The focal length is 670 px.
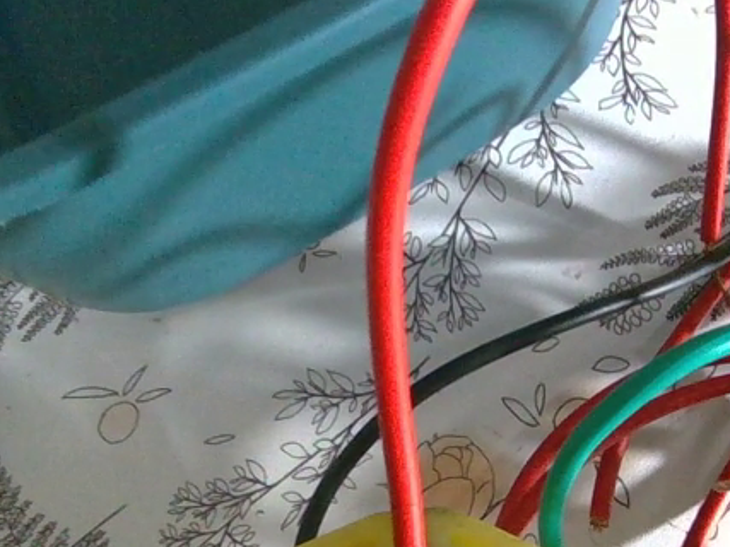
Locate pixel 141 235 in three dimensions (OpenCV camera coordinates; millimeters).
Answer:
(-32, -5, 99)

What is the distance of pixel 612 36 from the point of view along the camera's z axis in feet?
0.474

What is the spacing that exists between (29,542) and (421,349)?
0.268 ft

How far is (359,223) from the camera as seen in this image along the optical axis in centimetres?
13.8

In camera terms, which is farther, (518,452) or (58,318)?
(58,318)

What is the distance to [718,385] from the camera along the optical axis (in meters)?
0.107

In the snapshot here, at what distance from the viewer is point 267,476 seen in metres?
0.122

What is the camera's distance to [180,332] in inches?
5.35

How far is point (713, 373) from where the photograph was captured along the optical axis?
0.366 ft

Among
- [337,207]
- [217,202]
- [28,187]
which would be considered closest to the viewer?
[28,187]

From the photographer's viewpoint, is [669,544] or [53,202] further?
[669,544]

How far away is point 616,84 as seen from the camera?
0.459ft

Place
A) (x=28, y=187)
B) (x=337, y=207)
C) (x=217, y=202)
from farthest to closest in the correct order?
(x=337, y=207)
(x=217, y=202)
(x=28, y=187)

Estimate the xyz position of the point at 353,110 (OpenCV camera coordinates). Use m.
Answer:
(-0.002, -0.023, 0.097)

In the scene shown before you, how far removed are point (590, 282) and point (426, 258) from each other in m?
0.032

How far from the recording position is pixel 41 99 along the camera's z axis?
0.165 metres

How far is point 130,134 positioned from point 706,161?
0.357 feet

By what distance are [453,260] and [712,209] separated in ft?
0.162

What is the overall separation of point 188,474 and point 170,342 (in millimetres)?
27

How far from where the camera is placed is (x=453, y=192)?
0.137m

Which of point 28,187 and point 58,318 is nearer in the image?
point 28,187

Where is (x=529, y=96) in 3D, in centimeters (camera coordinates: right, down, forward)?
(3.1, -3.3, 12.4)

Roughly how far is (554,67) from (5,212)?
0.301 feet
